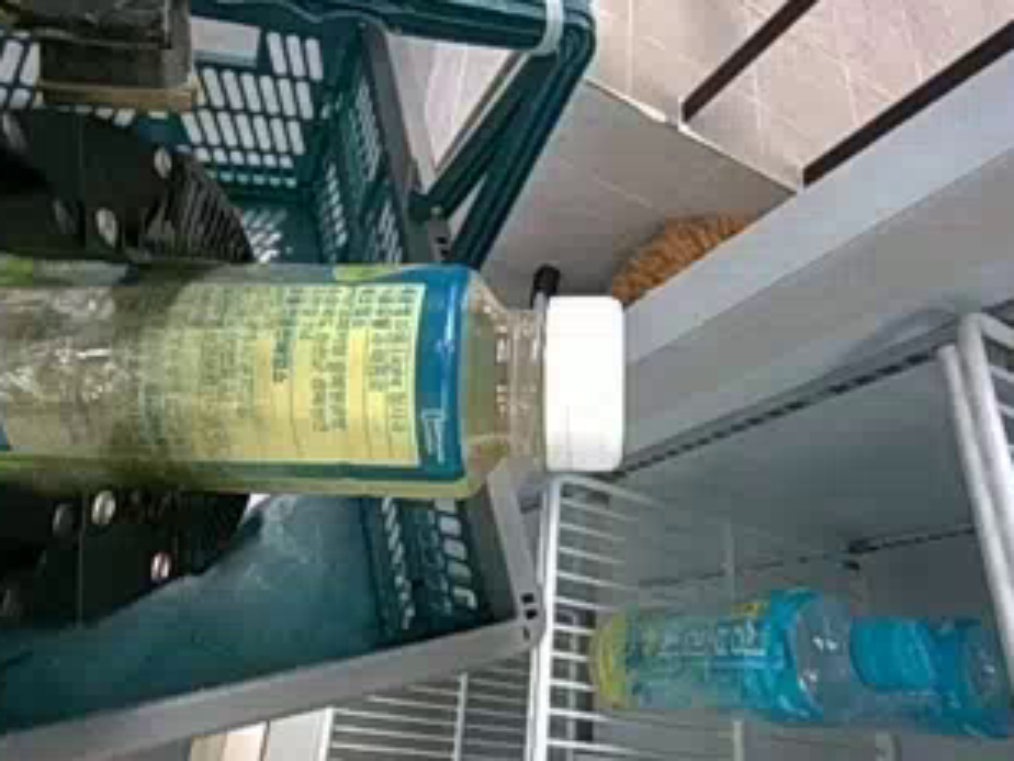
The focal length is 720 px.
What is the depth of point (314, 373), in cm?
15.3
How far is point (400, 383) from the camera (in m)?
0.151
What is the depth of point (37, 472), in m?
0.173
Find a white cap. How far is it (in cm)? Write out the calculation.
Position in the image: (587, 357)
Edge pixels: (584, 298), (584, 469)
Size in the image = 469 - 298 = 171 px
Actual size ~ 3.9 cm
Depth = focal length * actual size / size in the image = 720 * 3.9 / 171 = 16.4 cm
